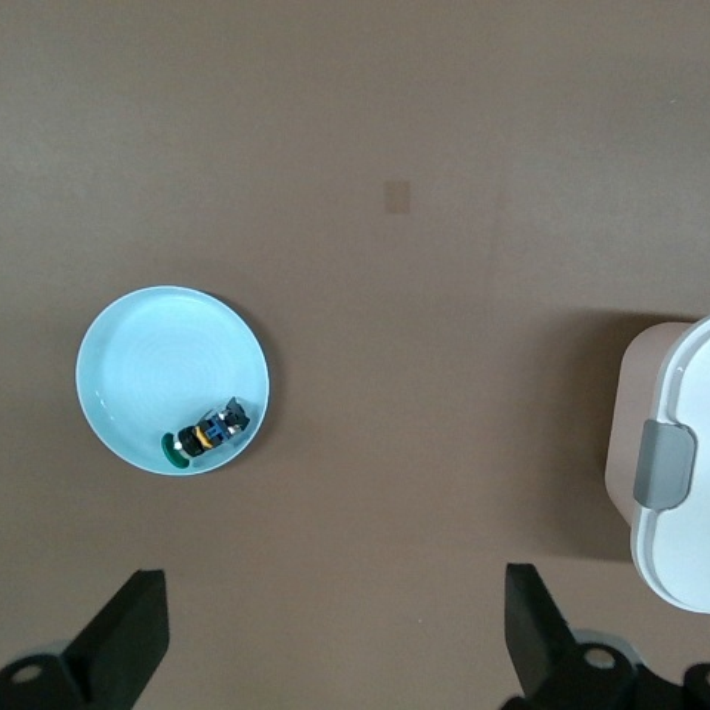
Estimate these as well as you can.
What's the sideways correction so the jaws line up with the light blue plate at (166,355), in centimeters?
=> 19 left
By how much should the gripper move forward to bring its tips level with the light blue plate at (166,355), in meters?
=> 0.39
